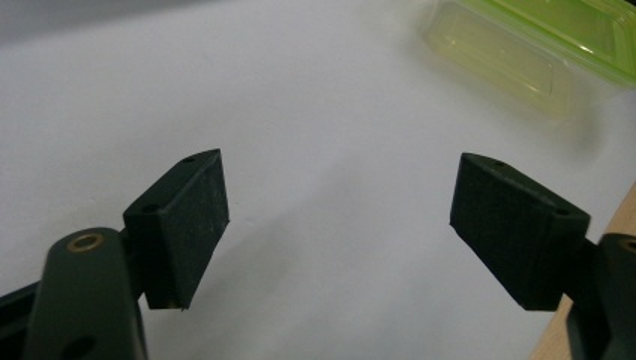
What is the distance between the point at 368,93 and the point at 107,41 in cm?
14.7

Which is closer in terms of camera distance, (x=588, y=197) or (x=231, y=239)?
(x=231, y=239)

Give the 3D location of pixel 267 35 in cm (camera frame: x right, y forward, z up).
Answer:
(-3.1, 20.6, 9.2)

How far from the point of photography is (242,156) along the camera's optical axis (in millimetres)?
155

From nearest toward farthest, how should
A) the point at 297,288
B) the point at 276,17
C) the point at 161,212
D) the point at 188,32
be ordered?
the point at 161,212 < the point at 297,288 < the point at 188,32 < the point at 276,17

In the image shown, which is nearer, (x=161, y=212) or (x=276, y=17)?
(x=161, y=212)

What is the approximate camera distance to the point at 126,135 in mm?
145

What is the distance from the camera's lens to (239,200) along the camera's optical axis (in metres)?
0.144

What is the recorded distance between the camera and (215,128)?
16.0 centimetres

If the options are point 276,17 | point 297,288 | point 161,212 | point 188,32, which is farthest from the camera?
point 276,17

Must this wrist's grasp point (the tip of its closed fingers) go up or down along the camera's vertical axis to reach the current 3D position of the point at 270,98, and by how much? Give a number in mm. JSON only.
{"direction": "up", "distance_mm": 51}

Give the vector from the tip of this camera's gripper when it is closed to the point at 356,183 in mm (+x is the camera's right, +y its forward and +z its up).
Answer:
(9, 52, 4)

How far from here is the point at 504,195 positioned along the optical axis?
0.085 metres

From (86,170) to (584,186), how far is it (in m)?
0.281

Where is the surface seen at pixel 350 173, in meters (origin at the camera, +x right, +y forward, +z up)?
(0.017, 0.167, 0.003)

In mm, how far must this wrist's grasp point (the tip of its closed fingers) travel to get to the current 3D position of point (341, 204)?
44

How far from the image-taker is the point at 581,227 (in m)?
0.071

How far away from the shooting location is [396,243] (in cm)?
15.3

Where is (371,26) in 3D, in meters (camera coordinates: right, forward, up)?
(0.041, 0.240, 0.114)

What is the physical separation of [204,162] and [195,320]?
0.062 m

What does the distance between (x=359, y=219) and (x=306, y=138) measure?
2.00 inches

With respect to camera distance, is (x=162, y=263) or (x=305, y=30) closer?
(x=162, y=263)

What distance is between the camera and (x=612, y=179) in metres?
0.222

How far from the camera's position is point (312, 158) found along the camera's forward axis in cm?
16.6

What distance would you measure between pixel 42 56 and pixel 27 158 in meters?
0.060

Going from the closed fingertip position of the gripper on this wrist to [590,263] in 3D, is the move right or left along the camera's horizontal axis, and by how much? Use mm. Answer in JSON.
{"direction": "right", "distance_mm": 50}

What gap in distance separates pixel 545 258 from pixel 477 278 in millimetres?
89
